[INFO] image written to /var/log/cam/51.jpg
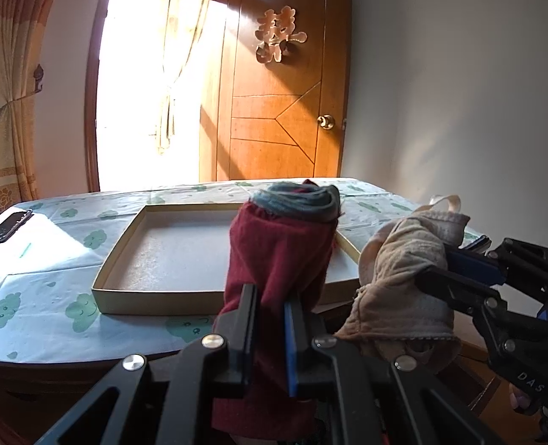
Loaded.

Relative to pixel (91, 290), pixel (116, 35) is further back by 1577 millimeters.
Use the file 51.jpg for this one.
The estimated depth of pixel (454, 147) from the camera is 821 millimeters.
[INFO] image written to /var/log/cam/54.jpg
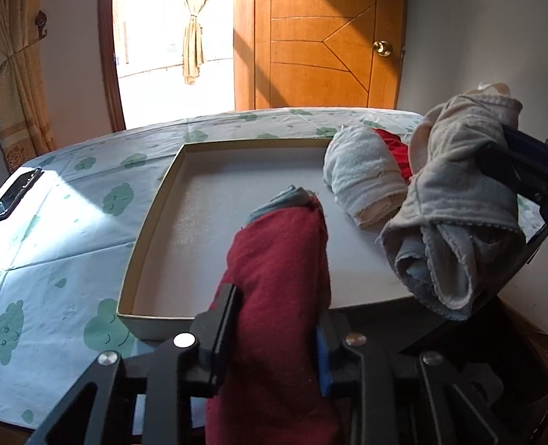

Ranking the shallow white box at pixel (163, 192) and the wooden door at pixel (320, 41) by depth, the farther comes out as the wooden door.
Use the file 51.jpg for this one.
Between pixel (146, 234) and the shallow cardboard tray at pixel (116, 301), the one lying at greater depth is pixel (146, 234).
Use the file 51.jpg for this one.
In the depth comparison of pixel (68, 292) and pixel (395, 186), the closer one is pixel (68, 292).
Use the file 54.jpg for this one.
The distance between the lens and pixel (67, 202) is 260 millimeters.
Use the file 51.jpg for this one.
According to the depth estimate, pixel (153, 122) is 2561 millimeters from the camera.
